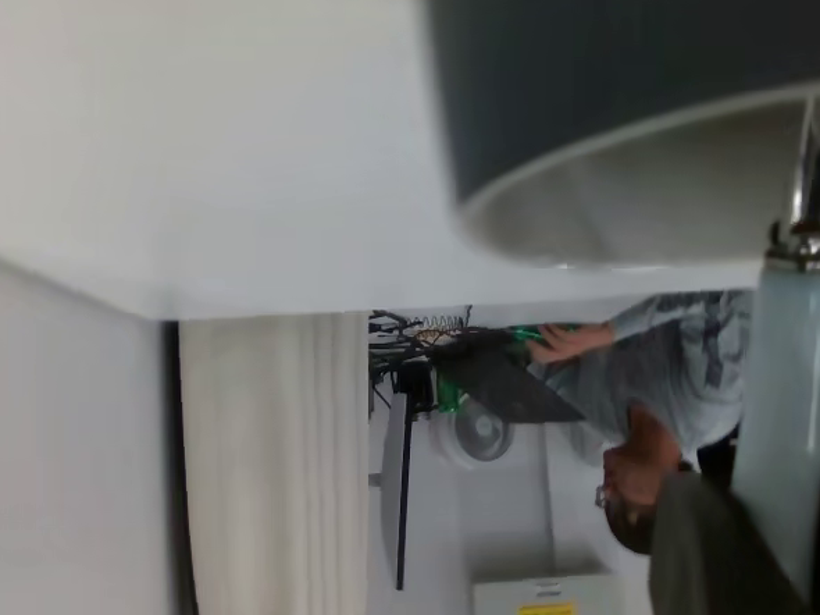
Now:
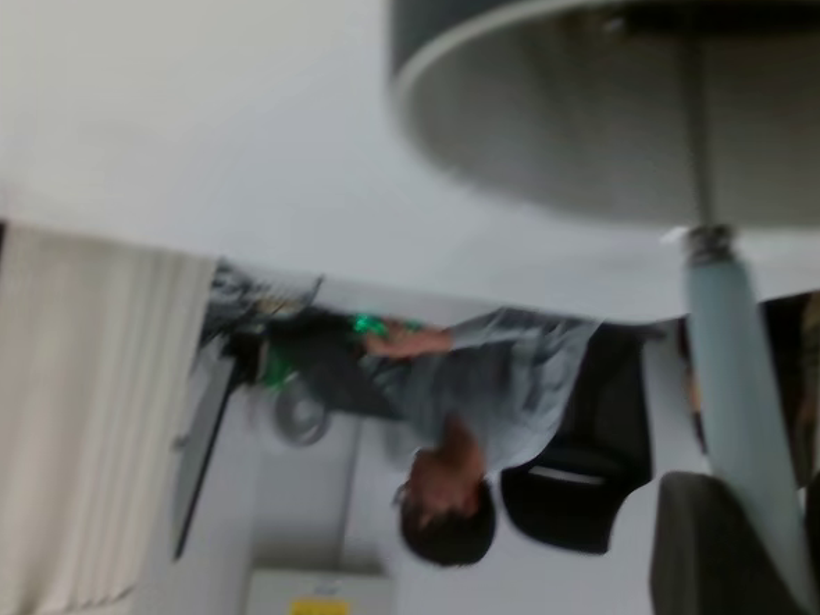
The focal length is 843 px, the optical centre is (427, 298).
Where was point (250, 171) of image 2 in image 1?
[377, 234]
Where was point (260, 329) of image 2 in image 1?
[424, 359]
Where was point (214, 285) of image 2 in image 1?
[372, 330]
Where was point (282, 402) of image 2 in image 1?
[462, 423]
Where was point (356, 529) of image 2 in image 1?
[563, 530]
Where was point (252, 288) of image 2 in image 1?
[407, 325]
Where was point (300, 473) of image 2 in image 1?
[496, 486]
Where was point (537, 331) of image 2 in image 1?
[700, 306]
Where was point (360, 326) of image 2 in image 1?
[520, 335]
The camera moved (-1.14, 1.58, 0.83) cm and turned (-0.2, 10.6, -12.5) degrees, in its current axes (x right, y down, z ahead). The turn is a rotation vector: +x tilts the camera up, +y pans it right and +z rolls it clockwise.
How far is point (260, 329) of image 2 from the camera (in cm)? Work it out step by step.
Same point in image 1: (424, 359)
Lens distortion: small
With the camera's turn undone = (424, 359) rotated by (0.2, -10.6, 12.5) degrees = (254, 338)
Shift in y = 338 - 329 = 9 px, too small to triangulate
Depth ≈ 184.3 cm
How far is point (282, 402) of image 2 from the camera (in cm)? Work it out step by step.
Same point in image 1: (462, 423)
Lens distortion: small
With the camera's turn undone = (462, 423) rotated by (0.2, -10.6, 12.5) degrees = (278, 409)
Shift in y = 409 - 402 = 7 px, too small to triangulate
Depth ≈ 283.4 cm
